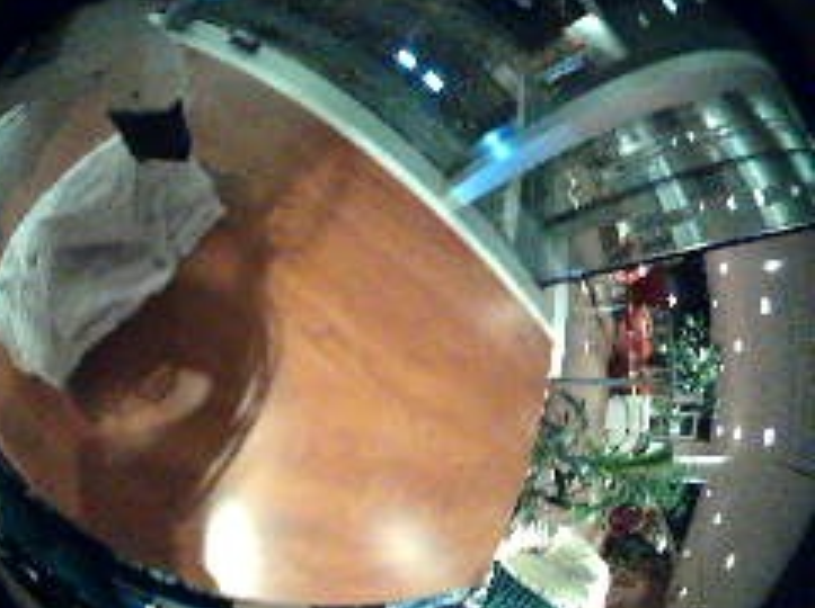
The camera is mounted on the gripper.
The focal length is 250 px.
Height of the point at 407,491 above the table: 0 millimetres
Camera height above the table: 273 millimetres
